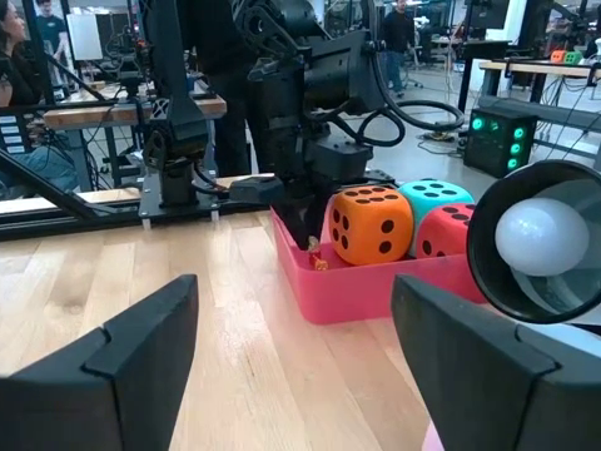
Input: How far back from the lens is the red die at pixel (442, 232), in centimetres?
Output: I'd say 44.4 centimetres.
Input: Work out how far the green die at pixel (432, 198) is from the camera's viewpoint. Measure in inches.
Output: Roughly 19.4 inches.
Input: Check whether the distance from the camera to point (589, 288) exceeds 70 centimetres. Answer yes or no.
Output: no
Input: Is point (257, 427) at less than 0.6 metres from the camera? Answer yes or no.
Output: yes
